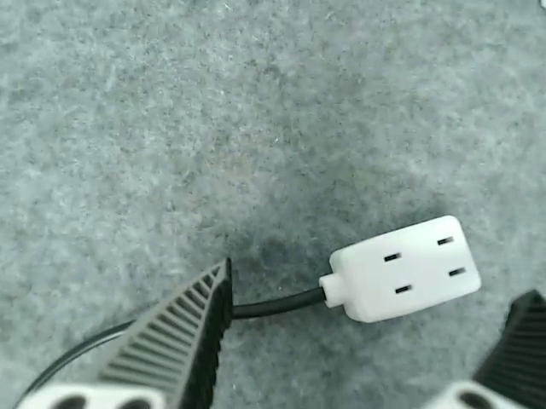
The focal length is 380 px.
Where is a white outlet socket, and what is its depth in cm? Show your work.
Location: (401, 267)
Opposite edges: (327, 296), (469, 249)
Size in the image = sqrt((469 - 327)^2 + (296 - 249)^2) = 150 px
Physical size ≈ 5.6 cm
Depth = focal length * physical size / size in the image = 380 * 5.6 / 150 = 14.2 cm
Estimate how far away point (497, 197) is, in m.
0.171
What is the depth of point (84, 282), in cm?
14.7
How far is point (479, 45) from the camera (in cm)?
18.7
